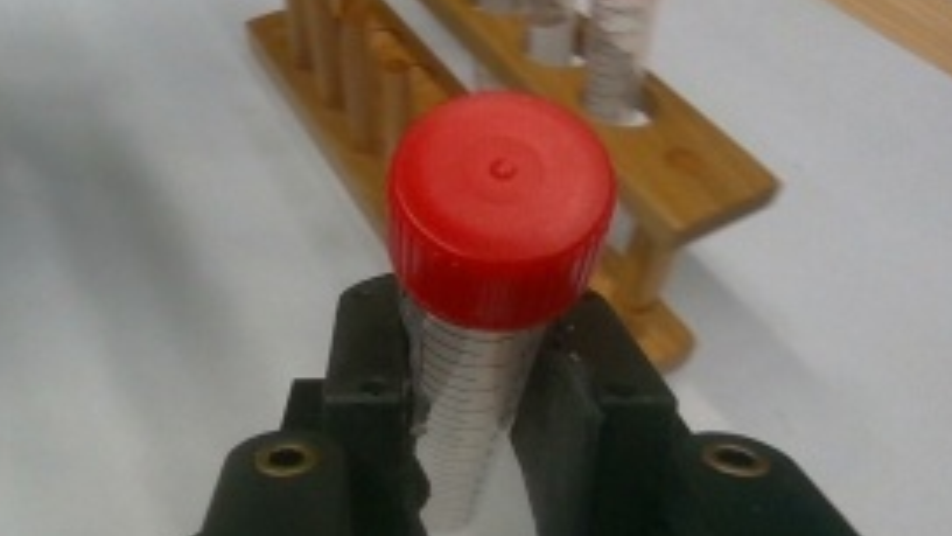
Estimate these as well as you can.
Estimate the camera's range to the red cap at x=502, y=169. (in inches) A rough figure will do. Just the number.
2

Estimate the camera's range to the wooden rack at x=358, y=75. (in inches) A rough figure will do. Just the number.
11

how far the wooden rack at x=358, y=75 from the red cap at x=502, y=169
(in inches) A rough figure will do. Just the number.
9

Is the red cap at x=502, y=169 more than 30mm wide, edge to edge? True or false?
false

